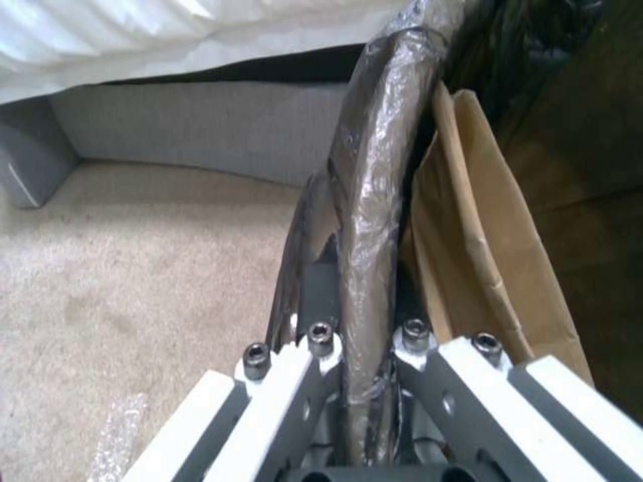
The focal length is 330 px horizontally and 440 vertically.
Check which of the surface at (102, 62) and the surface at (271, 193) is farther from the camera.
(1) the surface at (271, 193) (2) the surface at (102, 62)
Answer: 1
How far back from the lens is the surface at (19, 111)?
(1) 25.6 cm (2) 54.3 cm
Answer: 2
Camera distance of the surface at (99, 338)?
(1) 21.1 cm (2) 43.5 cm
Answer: 2
